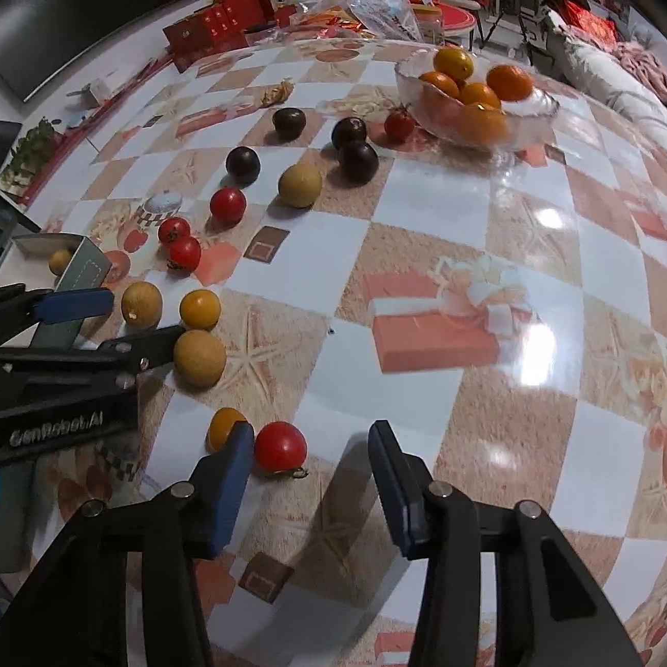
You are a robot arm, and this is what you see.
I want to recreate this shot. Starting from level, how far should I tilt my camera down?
Around 68°.

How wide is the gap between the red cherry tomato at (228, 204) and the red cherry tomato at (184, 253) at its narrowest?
Around 0.019 metres.

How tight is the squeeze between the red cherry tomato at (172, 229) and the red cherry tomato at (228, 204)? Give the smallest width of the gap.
Around 0.017 metres.

